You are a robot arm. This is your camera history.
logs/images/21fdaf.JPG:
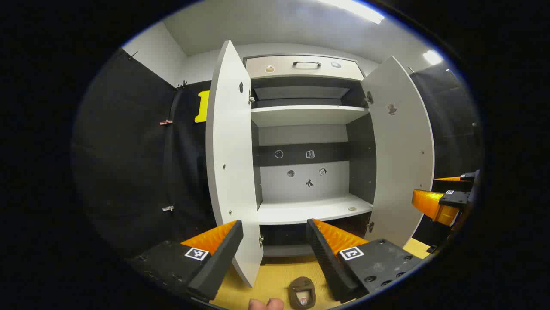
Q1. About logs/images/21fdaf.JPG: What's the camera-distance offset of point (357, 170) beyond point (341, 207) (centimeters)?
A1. Something like 9.5 cm.

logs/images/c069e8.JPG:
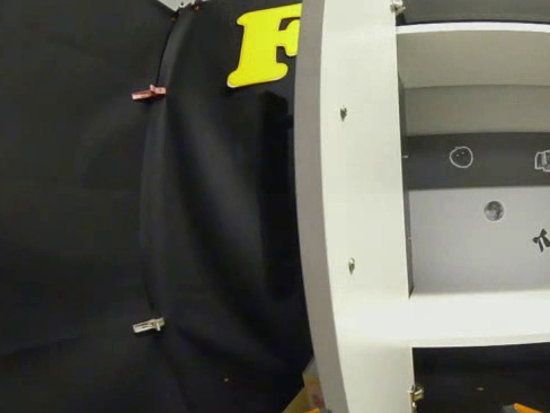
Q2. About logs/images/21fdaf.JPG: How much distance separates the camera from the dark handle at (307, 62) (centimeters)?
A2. It's about 44.9 cm away.

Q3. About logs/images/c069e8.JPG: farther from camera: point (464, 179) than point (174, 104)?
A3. no

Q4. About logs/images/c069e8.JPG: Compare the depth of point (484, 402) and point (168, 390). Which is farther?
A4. Point (168, 390) is the farther one.

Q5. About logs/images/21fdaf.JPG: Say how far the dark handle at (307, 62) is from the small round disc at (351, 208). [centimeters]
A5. Around 70.7 cm.

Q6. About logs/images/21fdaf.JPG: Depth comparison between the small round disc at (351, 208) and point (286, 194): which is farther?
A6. Point (286, 194), I'd say.

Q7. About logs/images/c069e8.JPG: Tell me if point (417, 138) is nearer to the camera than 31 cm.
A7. no

